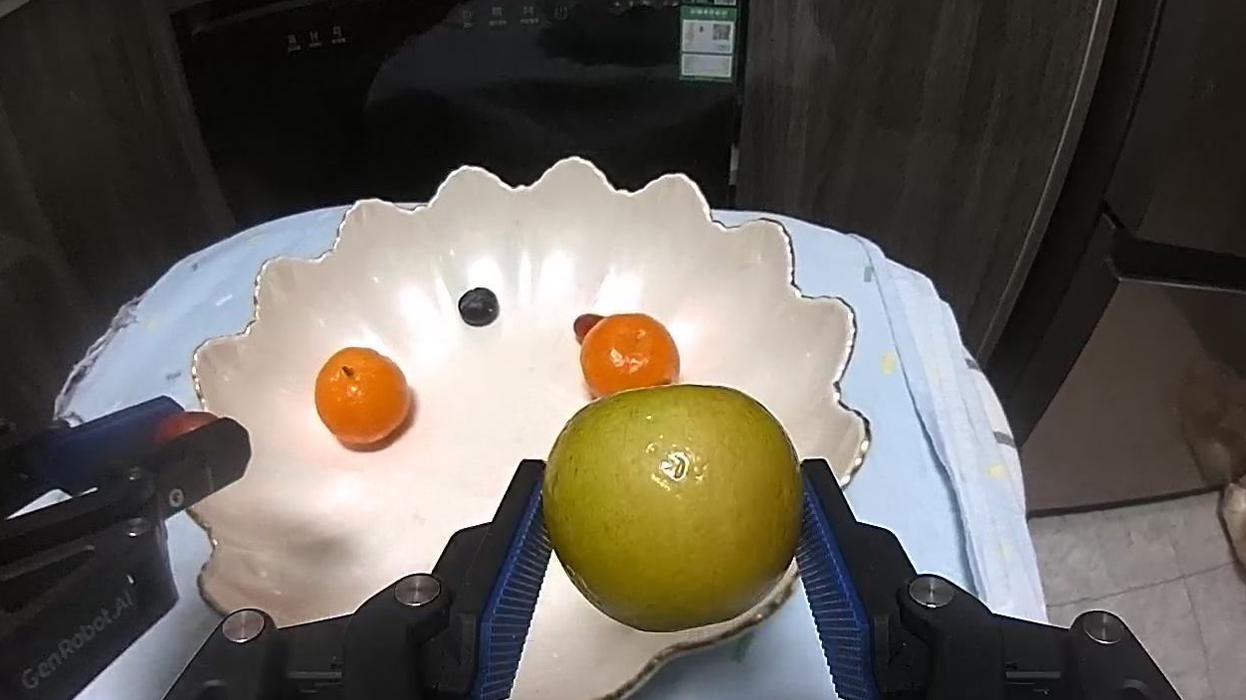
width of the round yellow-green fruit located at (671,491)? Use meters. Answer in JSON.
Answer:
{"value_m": 0.042}
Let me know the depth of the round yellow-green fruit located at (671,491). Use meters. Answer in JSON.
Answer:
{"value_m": 0.088}
